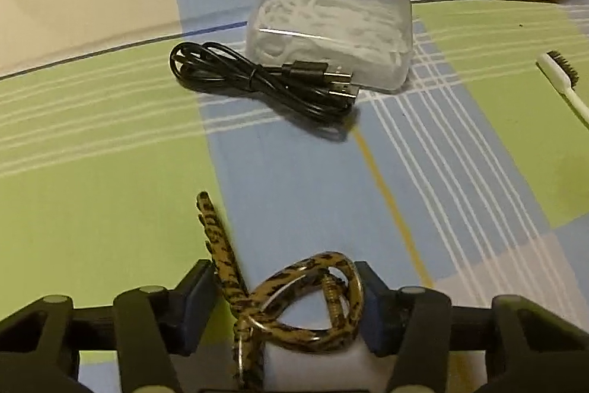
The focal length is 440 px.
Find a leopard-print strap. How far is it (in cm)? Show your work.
Position in the image: (257, 308)
Edge pixels: (223, 292), (352, 263)
Size in the image = √((352 - 223)² + (292 - 263)²) = 132 px
Actual size ≈ 4.7 cm
Distance from the camera = focal length × actual size / size in the image = 440 × 4.7 / 132 = 15.7 cm
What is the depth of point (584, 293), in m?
0.170
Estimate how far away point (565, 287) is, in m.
0.172
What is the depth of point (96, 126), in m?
0.210
